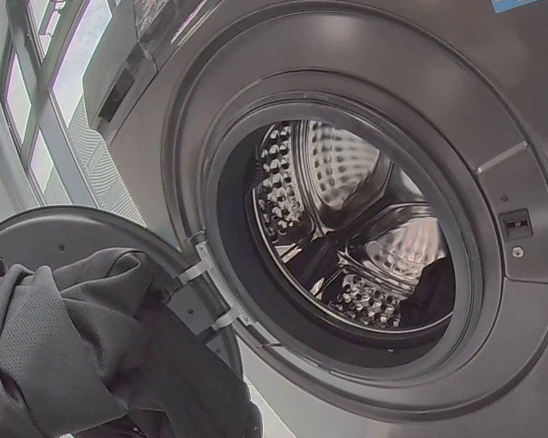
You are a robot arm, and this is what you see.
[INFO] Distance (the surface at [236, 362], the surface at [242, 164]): 269 millimeters.
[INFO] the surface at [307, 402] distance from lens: 478 millimeters.
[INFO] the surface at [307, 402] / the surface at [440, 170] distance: 414 millimeters.
